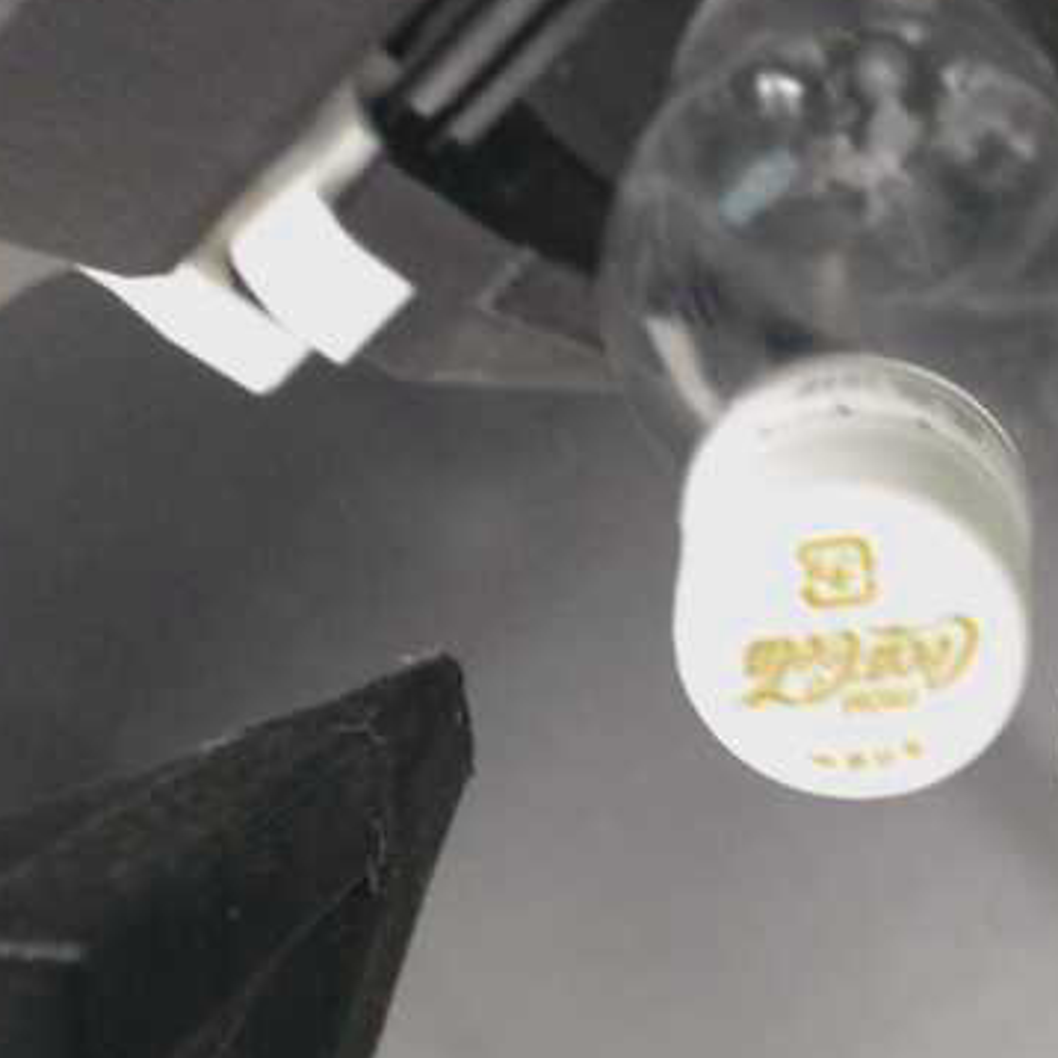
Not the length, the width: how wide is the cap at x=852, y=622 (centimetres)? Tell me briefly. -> Measured across, the cap at x=852, y=622 comes to 2.9 centimeters.
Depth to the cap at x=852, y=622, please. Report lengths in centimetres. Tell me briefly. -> The cap at x=852, y=622 is at a depth of 16.1 centimeters.
